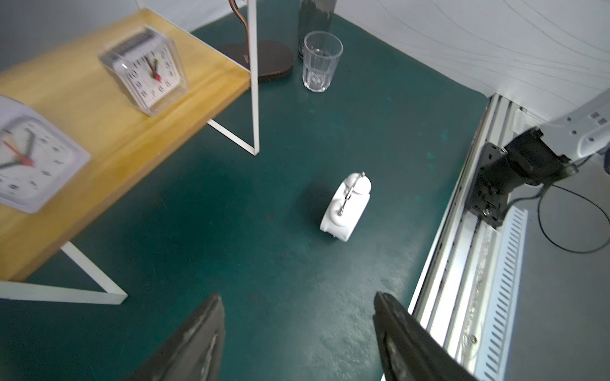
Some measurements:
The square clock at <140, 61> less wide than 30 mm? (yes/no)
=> no
